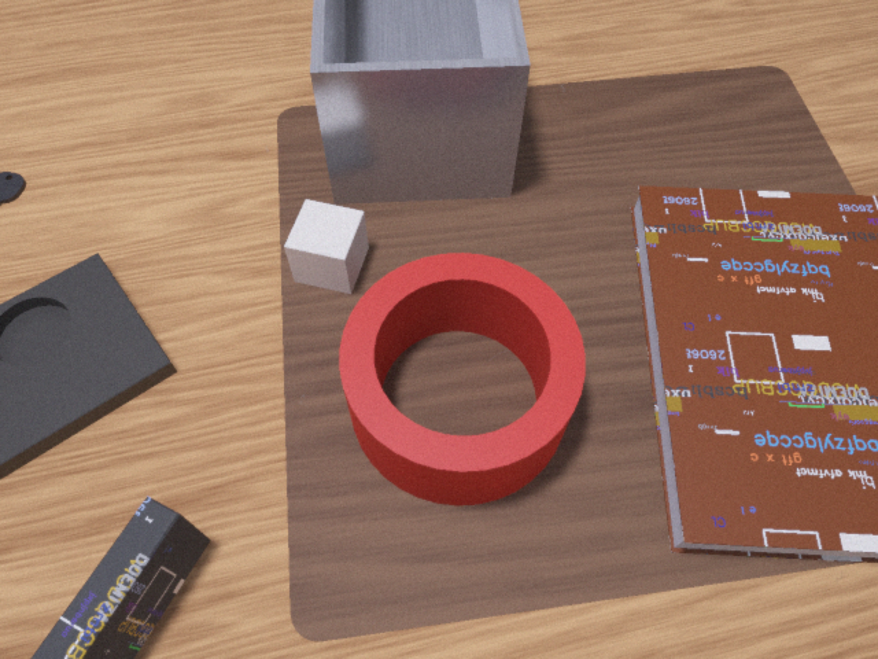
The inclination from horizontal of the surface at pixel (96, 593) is 0°.
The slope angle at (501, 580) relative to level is 0°.
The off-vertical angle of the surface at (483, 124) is 0°.
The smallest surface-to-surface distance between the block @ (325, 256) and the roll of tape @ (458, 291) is 3.0 centimeters.
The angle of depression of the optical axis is 60°.
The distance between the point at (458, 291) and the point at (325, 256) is 7.0 centimeters.
